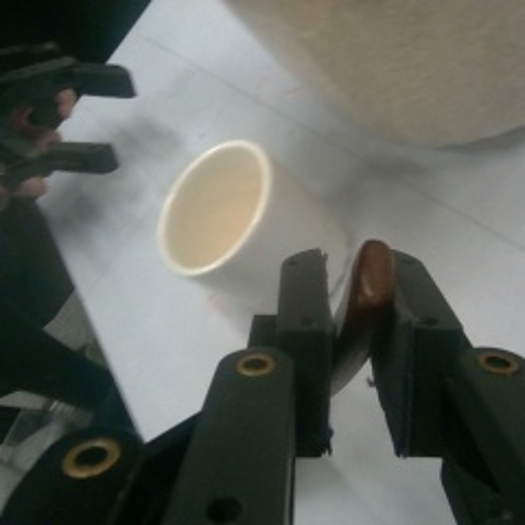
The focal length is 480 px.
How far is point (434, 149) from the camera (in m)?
0.230
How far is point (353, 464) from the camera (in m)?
0.195
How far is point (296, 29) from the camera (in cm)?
15.7
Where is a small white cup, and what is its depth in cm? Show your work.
Location: (230, 252)
Endpoints: (207, 287), (299, 184)
Span in pixels = √((299 - 207)² + (287 - 184)²) = 138 px
Actual span ≈ 5.7 cm
Depth = focal length · actual span / span in pixels = 480 · 5.7 / 138 = 19.8 cm
